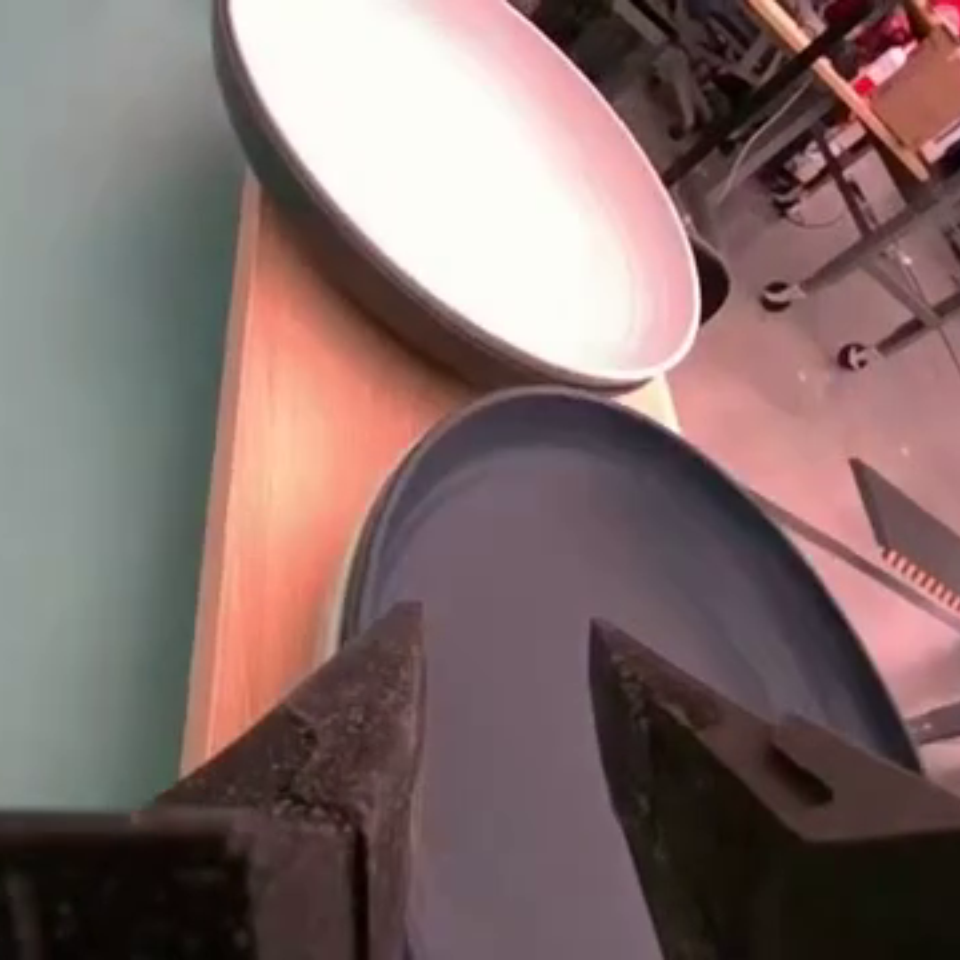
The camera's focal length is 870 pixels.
Along the gripper's forward direction, how far do the fingertips have left to the plate @ (446, 158)? Answer in a sentence. -> Moving straight along its axis, the tool tip reaches the level of the plate @ (446, 158) after 24.9 centimeters.
For the hand to aim right at the plate @ (446, 158), up or down according to its camera? Answer in a sentence. -> As shown by the wrist cam, the gripper reaches the plate @ (446, 158) in aim by moving up.
